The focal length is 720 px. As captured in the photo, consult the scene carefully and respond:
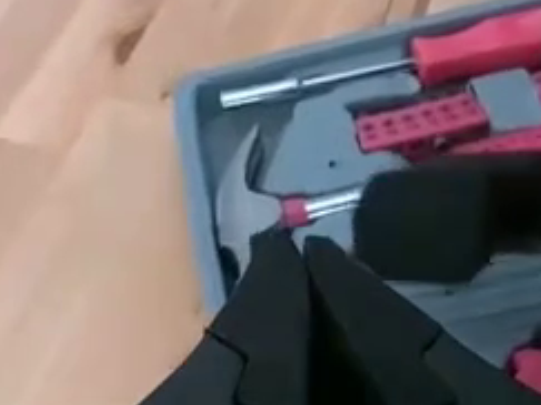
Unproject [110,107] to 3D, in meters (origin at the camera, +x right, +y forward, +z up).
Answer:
(-0.077, 0.339, 0.045)

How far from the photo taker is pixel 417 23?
307mm

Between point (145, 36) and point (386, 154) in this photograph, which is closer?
point (386, 154)

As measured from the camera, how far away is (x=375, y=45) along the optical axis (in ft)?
1.001

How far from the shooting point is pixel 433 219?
6.88 inches

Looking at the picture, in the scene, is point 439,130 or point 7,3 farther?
point 7,3

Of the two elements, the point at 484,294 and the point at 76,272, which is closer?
the point at 484,294

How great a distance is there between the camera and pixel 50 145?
0.330 metres

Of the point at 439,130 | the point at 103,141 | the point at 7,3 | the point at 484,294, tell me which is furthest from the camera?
the point at 7,3

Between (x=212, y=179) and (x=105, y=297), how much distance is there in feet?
0.207

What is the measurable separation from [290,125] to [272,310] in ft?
0.700

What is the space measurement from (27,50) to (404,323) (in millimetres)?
336

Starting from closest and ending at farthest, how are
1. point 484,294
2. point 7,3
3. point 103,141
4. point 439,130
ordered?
point 484,294
point 439,130
point 103,141
point 7,3

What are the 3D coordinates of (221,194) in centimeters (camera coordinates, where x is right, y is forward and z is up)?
(-1.9, 27.2, 0.3)

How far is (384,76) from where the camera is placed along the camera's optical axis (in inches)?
11.77

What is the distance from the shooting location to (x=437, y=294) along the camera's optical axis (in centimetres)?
24.3

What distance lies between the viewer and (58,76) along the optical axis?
0.355m

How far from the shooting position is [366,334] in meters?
0.076

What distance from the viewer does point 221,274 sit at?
255 millimetres

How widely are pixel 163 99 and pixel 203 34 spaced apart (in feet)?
0.145

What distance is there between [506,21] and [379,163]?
9.0cm

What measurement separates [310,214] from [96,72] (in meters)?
0.150

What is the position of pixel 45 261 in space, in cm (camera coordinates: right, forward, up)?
(-9.3, 29.6, -2.4)
